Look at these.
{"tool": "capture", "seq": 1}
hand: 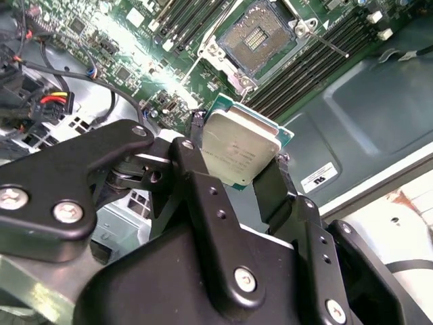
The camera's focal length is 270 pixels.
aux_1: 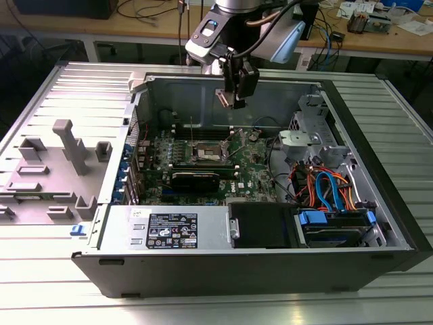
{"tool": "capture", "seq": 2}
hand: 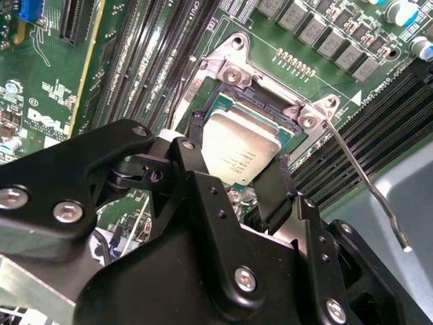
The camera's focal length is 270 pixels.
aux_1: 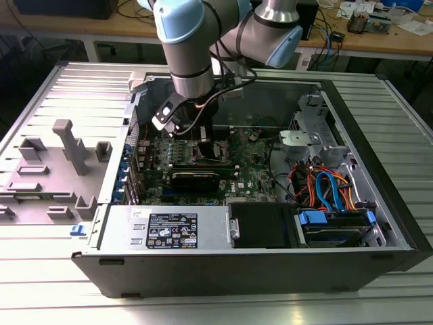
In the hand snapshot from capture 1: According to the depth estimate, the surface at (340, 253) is 10.8 cm from the camera.
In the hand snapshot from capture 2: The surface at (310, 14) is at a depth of 11.0 cm.
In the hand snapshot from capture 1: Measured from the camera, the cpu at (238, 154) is 15.0 cm away.
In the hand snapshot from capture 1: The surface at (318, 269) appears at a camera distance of 8.0 cm.
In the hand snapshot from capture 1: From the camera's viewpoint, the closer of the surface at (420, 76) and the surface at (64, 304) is the surface at (64, 304).
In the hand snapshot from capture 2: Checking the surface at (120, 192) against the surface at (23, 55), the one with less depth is the surface at (120, 192).
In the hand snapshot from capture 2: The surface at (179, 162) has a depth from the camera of 10.3 cm.
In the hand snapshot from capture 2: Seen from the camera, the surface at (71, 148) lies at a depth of 8.2 cm.
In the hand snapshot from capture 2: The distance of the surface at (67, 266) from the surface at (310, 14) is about 12.2 cm.
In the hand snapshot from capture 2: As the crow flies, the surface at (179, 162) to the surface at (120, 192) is 2.6 cm.
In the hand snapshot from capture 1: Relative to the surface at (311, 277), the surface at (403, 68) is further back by 15.2 cm.
